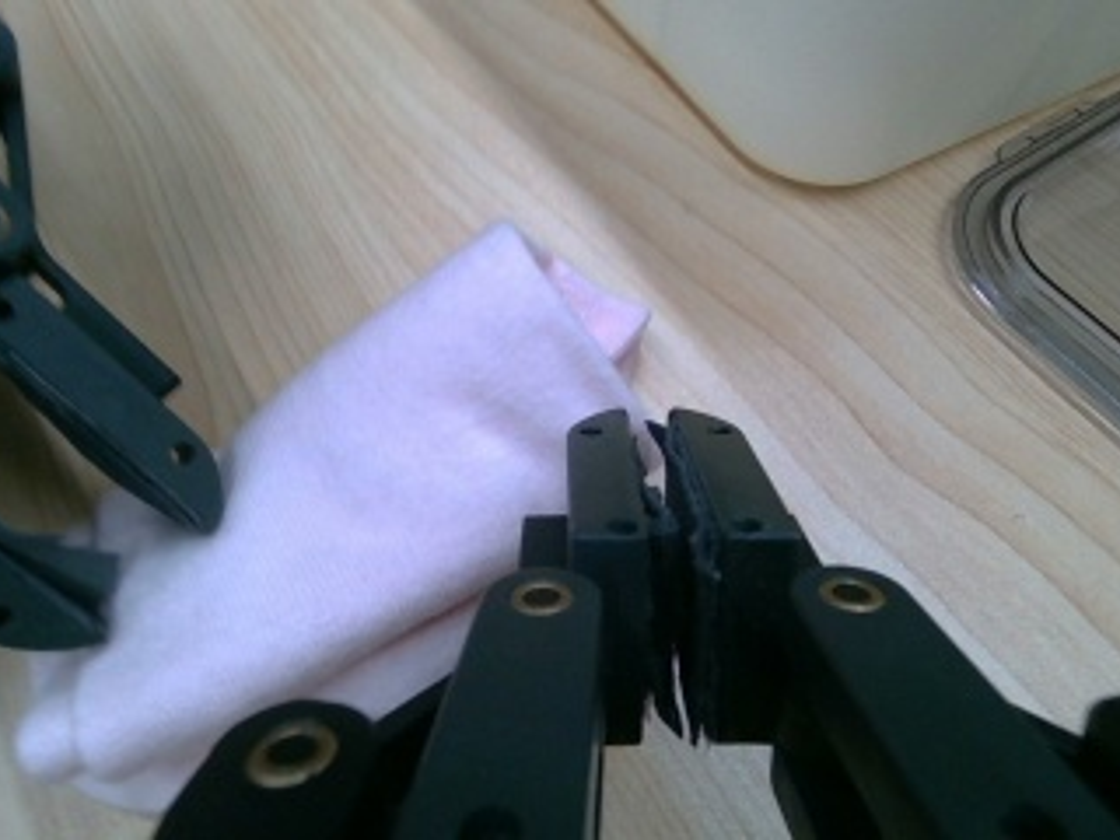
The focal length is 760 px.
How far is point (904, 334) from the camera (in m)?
0.159
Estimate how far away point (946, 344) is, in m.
0.158
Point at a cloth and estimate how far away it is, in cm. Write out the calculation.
Position in the image: (397, 463)
Edge pixels: (21, 762), (639, 333)
Size in pixels = √((639 - 21)² + (762 - 333)²) = 752 px
Actual size ≈ 9.8 cm
Depth = focal length · actual size / size in pixels = 760 · 9.8 / 752 = 9.9 cm
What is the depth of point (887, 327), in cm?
15.9
